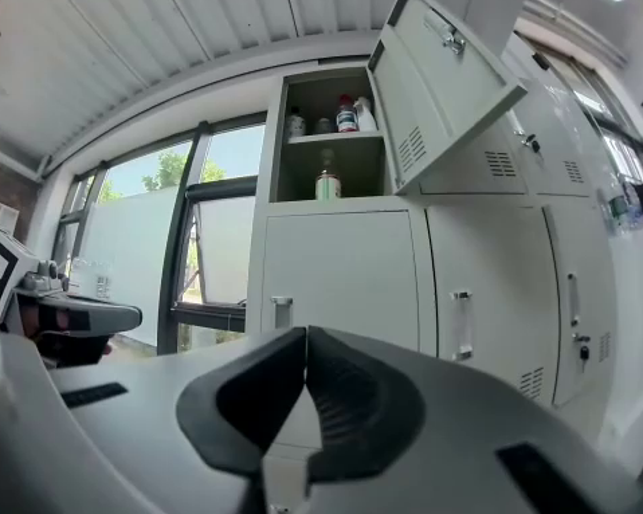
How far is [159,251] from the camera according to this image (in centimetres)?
130.0

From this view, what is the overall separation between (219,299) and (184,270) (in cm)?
32.6

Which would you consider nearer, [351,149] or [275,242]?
[275,242]

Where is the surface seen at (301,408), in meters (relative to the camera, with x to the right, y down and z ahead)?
(-0.029, 0.251, 0.300)

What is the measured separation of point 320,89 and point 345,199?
0.433 m

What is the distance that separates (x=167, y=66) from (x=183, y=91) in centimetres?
31.7

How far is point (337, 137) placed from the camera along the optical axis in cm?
45.5

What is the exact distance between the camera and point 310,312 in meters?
0.333

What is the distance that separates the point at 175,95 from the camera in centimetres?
110.4

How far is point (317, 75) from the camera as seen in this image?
448mm

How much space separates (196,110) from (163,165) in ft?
2.087

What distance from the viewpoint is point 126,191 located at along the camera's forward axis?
4.874 ft

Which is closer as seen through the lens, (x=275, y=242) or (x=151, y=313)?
(x=275, y=242)

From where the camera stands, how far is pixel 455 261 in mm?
318

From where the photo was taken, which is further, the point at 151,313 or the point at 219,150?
the point at 219,150

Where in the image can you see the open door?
(443, 101)

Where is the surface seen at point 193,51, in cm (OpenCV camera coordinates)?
(-96.5, -155.2, 90.0)

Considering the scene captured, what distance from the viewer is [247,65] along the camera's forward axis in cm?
98.4
